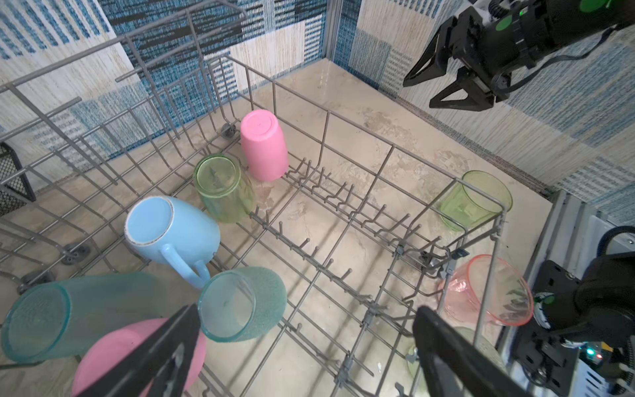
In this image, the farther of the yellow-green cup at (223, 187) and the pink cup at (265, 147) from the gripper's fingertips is the pink cup.
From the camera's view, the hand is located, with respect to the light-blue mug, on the right.
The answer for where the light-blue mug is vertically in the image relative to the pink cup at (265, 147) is down.
